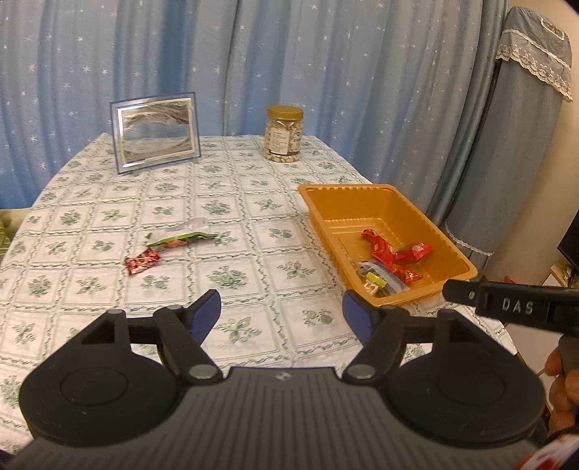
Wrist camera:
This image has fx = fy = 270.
Comparing the spot at (460,204) and the spot at (175,205), the smaller distance from the camera belongs to the spot at (175,205).
Relative to the camera, the spot at (158,132) sits at a depth of 57.9 cm.
The distance from the spot at (496,147) to the spot at (474,120) is 20.4 cm.
For the spot at (183,52) versus the spot at (474,120), closer to the camera is the spot at (183,52).
As far as I can tell, the spot at (496,147) is 93.0 cm from the camera.
As the crow flies, the spot at (183,52) to the spot at (158,132) is 36.1 cm.
The distance between the lens and the spot at (179,137) is 61.3 cm.
The spot at (460,204) and the spot at (175,205) sit about 136.5 cm from each other.
